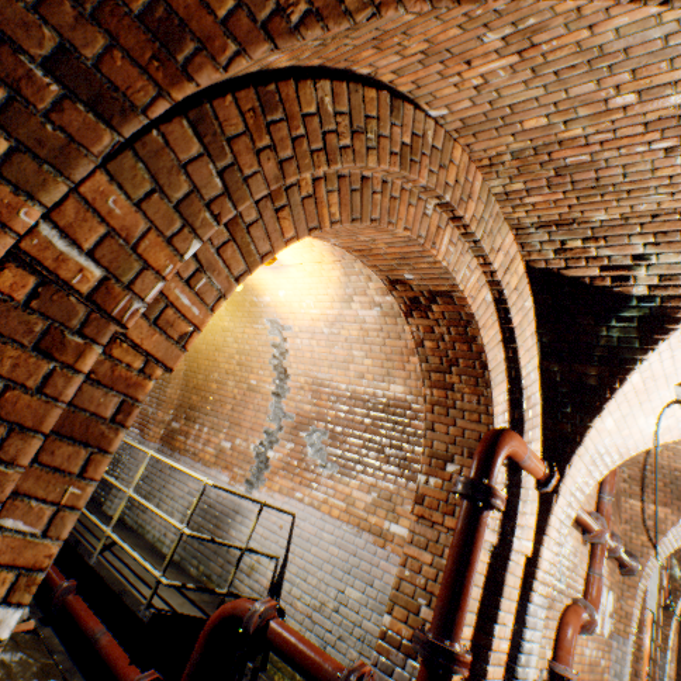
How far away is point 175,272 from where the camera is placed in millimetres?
1529

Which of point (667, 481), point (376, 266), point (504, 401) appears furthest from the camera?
point (667, 481)

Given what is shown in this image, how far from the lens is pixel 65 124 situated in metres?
1.12

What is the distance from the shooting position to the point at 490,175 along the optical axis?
3240 millimetres

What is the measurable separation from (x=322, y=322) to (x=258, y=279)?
116 centimetres

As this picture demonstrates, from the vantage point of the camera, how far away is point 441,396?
13.8ft

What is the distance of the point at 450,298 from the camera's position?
11.6ft

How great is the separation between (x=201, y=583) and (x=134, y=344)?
19.0ft

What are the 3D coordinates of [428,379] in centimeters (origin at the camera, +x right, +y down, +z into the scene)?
(82, 34, 425)

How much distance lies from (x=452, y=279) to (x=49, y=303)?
2.64 meters

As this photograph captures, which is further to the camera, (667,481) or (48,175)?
(667,481)

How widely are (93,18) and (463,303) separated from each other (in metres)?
2.93

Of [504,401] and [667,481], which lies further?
[667,481]

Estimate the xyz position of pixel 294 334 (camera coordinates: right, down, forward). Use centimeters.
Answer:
(-65, -12, 641)

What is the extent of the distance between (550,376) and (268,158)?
138 inches

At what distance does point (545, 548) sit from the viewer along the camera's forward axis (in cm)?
417

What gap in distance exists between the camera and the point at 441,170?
2.75 m

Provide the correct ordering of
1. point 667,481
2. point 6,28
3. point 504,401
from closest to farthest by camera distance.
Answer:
point 6,28 → point 504,401 → point 667,481

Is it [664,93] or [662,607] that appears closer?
[664,93]

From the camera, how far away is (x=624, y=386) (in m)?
3.86

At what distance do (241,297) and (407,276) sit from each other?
3902 mm

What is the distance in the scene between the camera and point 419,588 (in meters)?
3.96

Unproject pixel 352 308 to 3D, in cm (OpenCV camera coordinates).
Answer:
(15, -41, 545)
